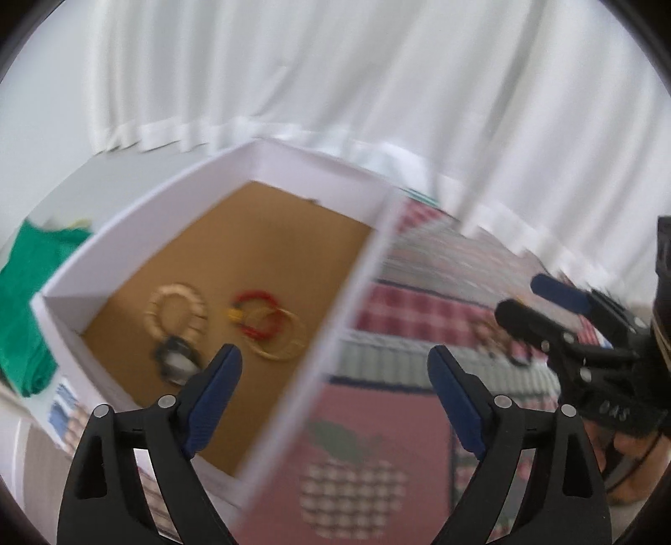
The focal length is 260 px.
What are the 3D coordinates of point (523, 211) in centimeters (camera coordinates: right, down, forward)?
(46.4, -16.0, 49.2)

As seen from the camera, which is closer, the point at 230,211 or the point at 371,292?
the point at 371,292

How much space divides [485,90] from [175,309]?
675 millimetres

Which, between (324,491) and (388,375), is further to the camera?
(388,375)

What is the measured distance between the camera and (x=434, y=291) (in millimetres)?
401

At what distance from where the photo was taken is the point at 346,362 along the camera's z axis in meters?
0.294

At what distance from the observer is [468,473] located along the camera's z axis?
21.6cm

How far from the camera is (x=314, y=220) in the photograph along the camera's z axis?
447mm

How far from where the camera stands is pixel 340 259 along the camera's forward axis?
1.310ft

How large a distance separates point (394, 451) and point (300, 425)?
0.108 meters

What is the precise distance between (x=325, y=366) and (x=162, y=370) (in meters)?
0.192

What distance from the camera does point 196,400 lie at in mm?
69

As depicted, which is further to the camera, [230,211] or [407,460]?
[230,211]

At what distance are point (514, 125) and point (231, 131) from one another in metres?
0.634

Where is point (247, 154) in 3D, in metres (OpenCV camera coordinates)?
(-0.162, -0.231, 0.428)

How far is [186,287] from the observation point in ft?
1.002

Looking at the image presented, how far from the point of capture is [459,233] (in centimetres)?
53.4

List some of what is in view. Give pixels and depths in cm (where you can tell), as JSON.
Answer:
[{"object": "patchwork cloth", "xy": [377, 402], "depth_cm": 26.8}, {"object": "pale ring", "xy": [175, 313]}, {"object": "red checked patchwork quilt", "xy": [402, 301], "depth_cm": 37.3}, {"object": "white box", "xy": [139, 235], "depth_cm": 27.7}]
